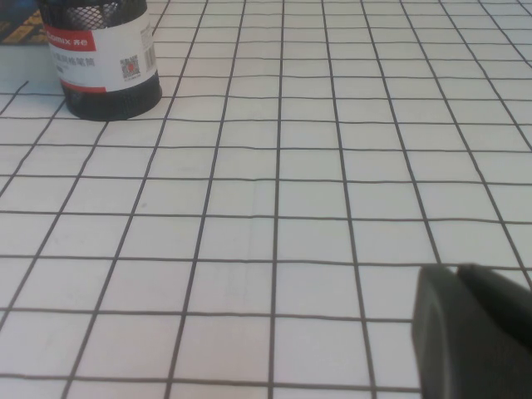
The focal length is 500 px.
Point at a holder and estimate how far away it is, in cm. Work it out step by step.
Position in the image: (104, 58)
Endpoints: (54, 64), (154, 48)
Span in pixels = √((154 − 54)² + (64 − 48)²) = 101 px
Real span ≈ 7.9 cm
Depth = focal length × real span / span in pixels = 500 × 7.9 / 101 = 39.1 cm
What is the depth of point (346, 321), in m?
0.263
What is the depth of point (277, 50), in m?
0.514
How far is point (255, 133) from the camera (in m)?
0.400
